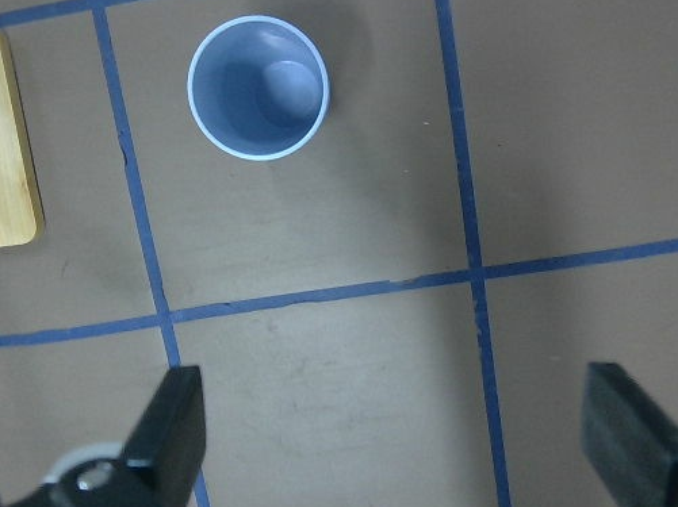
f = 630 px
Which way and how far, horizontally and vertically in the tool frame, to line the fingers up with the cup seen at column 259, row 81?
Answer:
8.0 centimeters left and 7.5 centimeters up
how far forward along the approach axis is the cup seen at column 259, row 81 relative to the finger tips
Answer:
30.5 centimeters
